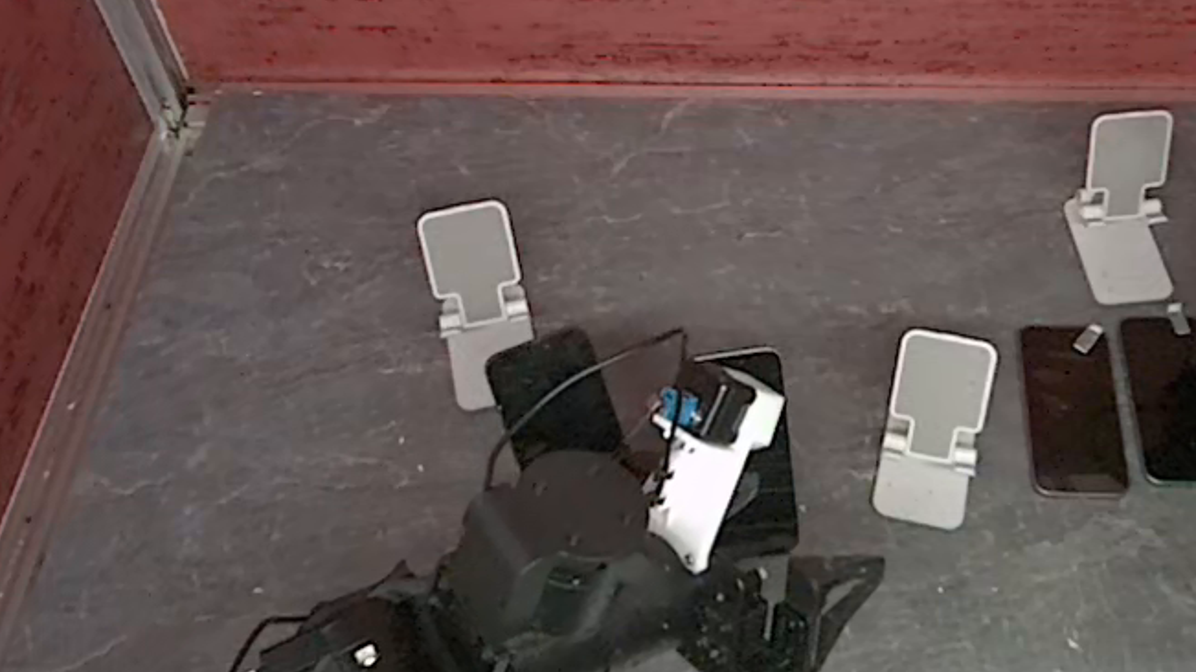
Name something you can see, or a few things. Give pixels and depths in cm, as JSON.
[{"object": "purple edged dark phone", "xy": [1073, 426], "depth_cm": 100.8}]
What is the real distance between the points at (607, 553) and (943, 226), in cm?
66.5
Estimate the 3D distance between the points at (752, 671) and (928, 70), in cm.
73.2
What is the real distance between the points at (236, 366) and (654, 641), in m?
0.571
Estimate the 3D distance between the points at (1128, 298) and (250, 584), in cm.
70.3
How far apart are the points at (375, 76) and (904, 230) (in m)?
0.526
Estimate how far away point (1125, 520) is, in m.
0.970
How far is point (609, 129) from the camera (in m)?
1.212
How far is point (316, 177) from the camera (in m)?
1.176
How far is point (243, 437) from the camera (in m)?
1.009
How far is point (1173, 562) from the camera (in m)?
0.951
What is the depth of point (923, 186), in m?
1.167
